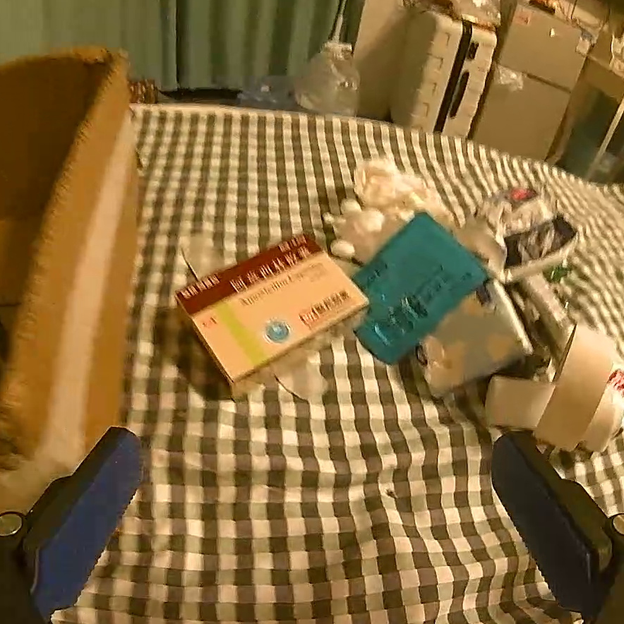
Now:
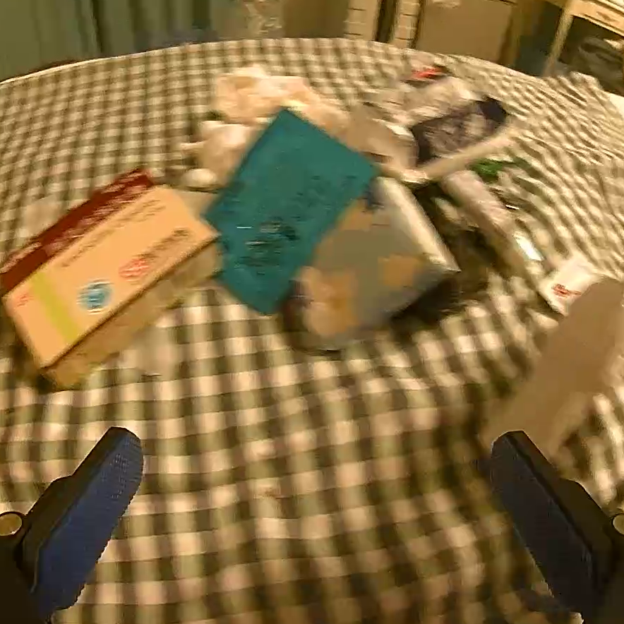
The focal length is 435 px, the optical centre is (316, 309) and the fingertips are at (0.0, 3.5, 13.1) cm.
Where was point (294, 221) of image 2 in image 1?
[425, 300]
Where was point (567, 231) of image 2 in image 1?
[604, 328]
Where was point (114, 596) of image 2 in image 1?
[268, 562]
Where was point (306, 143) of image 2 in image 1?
[437, 242]
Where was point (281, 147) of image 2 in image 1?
[417, 241]
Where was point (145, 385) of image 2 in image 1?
[297, 405]
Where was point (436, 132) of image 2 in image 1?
[523, 242]
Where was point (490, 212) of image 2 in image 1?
[554, 309]
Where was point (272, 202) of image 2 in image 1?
[408, 283]
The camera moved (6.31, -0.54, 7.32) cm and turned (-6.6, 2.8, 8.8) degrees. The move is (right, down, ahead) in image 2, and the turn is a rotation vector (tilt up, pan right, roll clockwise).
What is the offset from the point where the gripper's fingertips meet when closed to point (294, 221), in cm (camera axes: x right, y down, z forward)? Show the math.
Same point in image 1: (425, 300)
Lens distortion: small
Corrected for the turn = (425, 300) rotated by (6.6, -2.8, -8.8) degrees = (397, 235)
Disparity in x = 397 - 294 = 103 px
Pixels from centre = 397 - 316 = 81 px
Depth = (focal length * move right - pixels from centre * move ahead) / disparity = (435 * 6.31 - 81 * 7.32) / 103 = (2744.85 - 592.92) / 103 = 2151.93 / 103 = 20.9 cm
Right of the camera = (x - centre x) * depth / focal length = (294 - 316) * 20.9 / 435 = -1.1 cm
Down from the camera = (y - centre y) * depth / focal length = (221 - 309) * 20.9 / 435 = -4.2 cm
Offset = (right, down, depth) - fingertips = (-1.1, -4.2, 20.9) - (0.0, 3.5, 13.1) = (-1.1, -7.7, 7.8) cm
Between the fingers? no
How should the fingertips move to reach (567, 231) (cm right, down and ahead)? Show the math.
Same point in image 1: (604, 328)
Lens distortion: too large to triangulate
Depth: about 25.5 cm
Right of the camera: about 16.9 cm
Down from the camera: about -5.2 cm
Offset = (right, down, depth) - fingertips = (16.9, -5.2, 25.5) - (0.0, 3.5, 13.1) = (16.9, -8.7, 12.4) cm
Between the fingers? no
